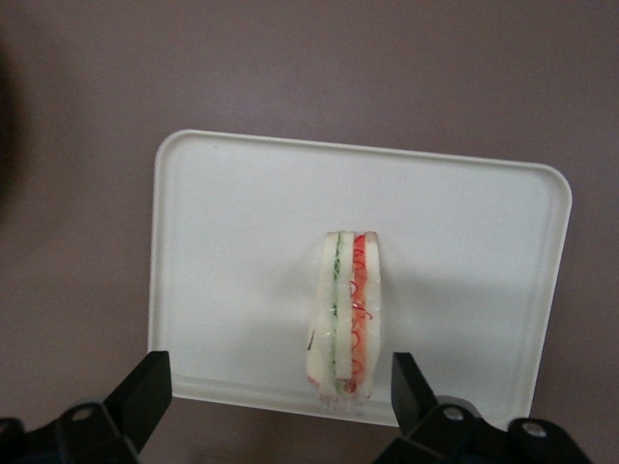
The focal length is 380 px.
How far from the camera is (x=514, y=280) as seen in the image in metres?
0.352

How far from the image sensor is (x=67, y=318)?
0.389m

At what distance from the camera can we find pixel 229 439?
0.395 meters

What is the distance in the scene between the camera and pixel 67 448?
9.1cm

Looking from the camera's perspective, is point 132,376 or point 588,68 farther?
point 588,68

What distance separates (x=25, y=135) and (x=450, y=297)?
0.441 m

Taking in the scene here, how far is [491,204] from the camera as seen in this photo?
34.4 cm

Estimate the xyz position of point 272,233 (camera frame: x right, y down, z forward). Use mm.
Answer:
(-38, -4, 361)

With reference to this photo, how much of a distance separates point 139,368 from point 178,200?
10.13 inches

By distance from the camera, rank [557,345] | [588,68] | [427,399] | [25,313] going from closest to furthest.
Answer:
1. [427,399]
2. [588,68]
3. [557,345]
4. [25,313]

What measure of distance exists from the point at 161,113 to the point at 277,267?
18.3cm

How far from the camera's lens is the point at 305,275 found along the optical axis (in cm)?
36.4

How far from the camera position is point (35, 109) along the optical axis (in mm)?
361

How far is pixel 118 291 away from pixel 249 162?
18.9cm

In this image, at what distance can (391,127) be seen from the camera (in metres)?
0.343

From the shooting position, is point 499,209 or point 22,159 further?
point 22,159

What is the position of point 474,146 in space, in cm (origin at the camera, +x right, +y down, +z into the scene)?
(14.8, -8.2, 34.0)

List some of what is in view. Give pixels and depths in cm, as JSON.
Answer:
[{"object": "tray", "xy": [233, 222], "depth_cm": 36.2}, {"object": "sandwich", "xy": [347, 313], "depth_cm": 30.2}]
